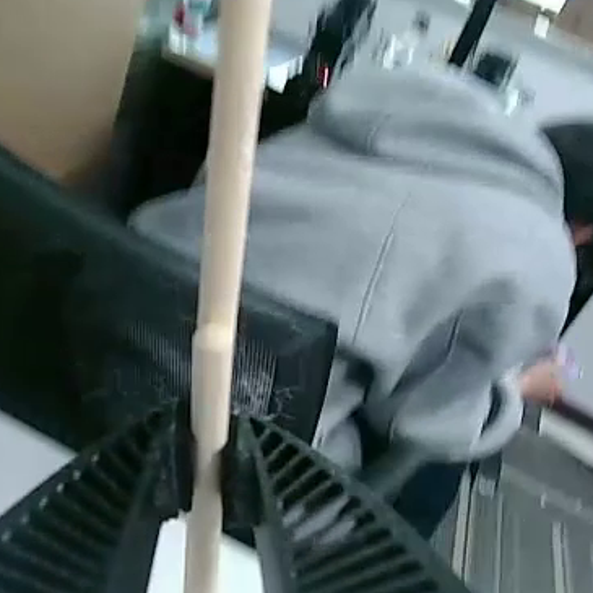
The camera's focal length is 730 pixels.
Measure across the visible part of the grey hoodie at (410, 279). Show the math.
Real size ≈ 43.7 cm
Edge pixels: (398, 72), (421, 458)
Size in pixels = √((421 − 398)² + (458 − 72)²) = 387 px
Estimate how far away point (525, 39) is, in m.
1.822
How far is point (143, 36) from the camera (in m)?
1.439
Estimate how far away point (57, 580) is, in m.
0.089
